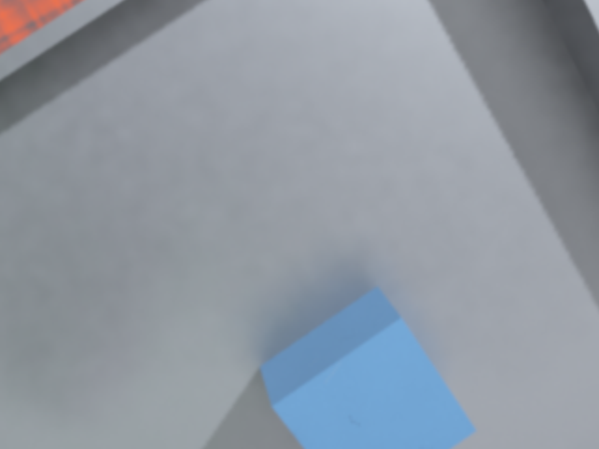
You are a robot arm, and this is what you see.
Distance, the tray @ x=254, y=218 to the block @ x=364, y=401? Answer in centimetres.
3.9

Quick one: depth of the block @ x=364, y=401? Answer in centimetres.
15.4

How far is the surface at x=278, y=351 from the surface at x=15, y=248? Answer in centimetres.
5.2

distance from camera to the tray @ x=254, y=218? Answer in centimetres.
15.8

distance camera the surface at x=75, y=302
Answer in centimetres.
15.7

The surface at x=278, y=351 — depth? Answer in centimetres.
16.6

The surface at x=510, y=280 — depth? Answer in centimetres.
17.1

